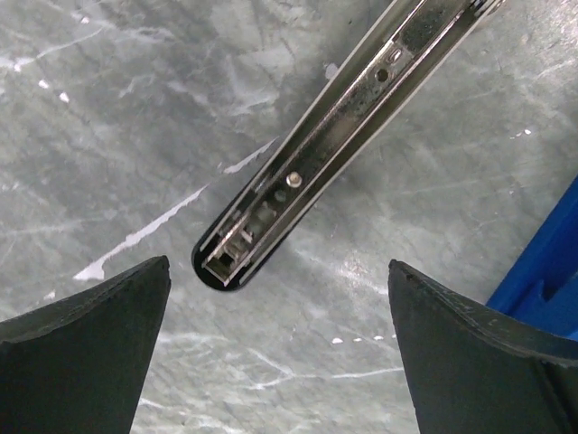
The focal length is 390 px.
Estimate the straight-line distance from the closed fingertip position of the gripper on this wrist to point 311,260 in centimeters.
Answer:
3.8

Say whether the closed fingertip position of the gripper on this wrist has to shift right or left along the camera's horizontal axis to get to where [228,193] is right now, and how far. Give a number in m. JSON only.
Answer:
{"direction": "left", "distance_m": 0.023}

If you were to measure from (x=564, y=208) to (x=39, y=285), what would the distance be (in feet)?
0.87

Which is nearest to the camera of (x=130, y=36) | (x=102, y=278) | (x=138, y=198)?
(x=130, y=36)

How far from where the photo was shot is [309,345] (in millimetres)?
204

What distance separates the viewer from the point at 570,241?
149mm

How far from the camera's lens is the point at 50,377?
0.249ft

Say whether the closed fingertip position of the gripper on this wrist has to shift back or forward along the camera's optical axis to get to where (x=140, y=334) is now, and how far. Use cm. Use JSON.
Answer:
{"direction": "back", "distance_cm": 2.9}

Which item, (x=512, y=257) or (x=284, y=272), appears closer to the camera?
(x=512, y=257)

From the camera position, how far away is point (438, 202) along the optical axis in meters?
0.16

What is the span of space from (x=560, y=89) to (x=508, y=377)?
119mm

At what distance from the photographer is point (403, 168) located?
0.16 m

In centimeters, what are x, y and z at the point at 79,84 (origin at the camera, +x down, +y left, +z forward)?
(-5.9, 9.3, 17.3)

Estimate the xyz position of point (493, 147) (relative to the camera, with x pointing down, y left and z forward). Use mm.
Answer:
(-27, -79, 150)

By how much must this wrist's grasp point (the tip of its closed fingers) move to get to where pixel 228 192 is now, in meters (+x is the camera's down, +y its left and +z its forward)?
(-0.030, 0.023, 0.030)

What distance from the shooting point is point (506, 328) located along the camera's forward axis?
0.266ft

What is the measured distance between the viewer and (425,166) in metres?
0.16

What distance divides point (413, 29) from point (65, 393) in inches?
5.27

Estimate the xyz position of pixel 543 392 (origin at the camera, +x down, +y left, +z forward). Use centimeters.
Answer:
(2.6, -3.8, 5.6)

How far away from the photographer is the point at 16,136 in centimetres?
18.9

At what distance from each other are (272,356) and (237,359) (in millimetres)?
21

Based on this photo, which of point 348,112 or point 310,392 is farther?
point 310,392

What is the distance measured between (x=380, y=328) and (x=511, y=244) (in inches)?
2.81

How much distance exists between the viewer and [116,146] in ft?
0.59

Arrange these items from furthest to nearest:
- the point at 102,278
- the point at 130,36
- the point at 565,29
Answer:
the point at 102,278
the point at 130,36
the point at 565,29

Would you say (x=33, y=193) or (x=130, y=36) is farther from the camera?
(x=33, y=193)

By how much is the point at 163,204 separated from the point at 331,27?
10.9 cm
